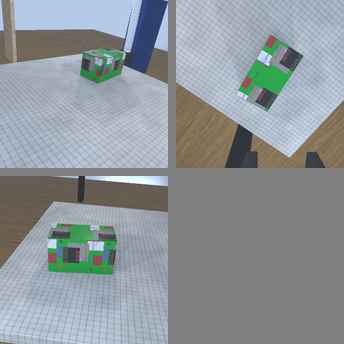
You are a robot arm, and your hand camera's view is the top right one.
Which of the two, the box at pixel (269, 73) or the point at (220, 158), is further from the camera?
The point at (220, 158)
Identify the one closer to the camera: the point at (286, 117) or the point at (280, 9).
The point at (280, 9)
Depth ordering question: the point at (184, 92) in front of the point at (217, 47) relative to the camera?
No
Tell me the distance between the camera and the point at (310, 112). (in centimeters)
47.6 centimeters
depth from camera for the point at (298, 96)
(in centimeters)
46.3 centimeters
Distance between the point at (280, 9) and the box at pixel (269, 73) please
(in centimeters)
18.9 centimeters
